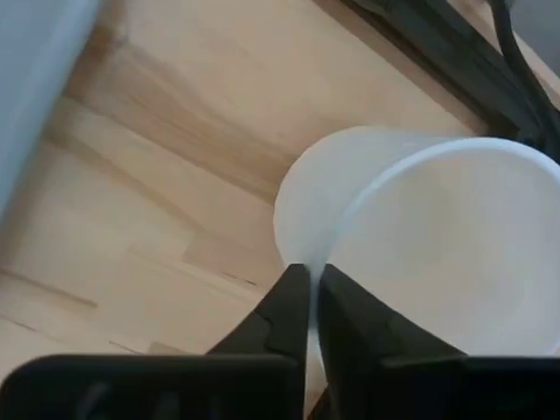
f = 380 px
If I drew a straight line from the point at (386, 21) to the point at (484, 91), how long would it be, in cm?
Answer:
Best guess: 6.1 cm.
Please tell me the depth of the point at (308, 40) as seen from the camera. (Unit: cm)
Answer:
16.7 cm or so.
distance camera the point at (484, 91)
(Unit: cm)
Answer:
The point at (484, 91) sits about 18.4 cm away.
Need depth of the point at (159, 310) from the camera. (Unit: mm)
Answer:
About 179 mm.
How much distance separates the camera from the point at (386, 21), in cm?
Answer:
About 16.6 cm from the camera.
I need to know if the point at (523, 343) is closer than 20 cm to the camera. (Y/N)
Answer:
Y
